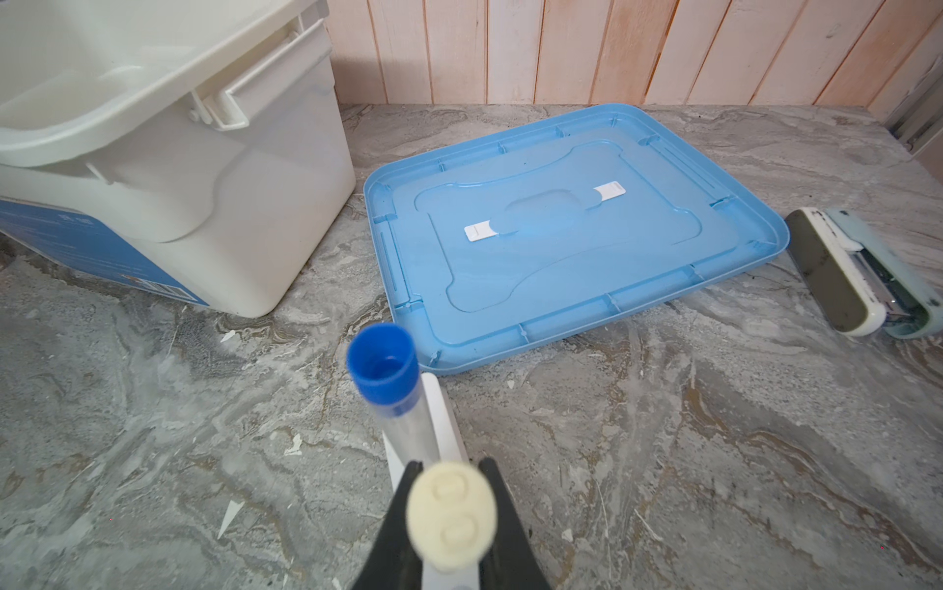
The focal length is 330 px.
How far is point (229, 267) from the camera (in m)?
0.234
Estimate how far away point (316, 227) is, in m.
0.314
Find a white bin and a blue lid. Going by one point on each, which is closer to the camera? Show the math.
White bin: at (178, 170), depth ≈ 18.1 cm
Blue lid: at (541, 228), depth ≈ 31.1 cm
Depths: 18.1 < 31.1
Answer: white bin
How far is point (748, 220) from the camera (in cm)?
29.0
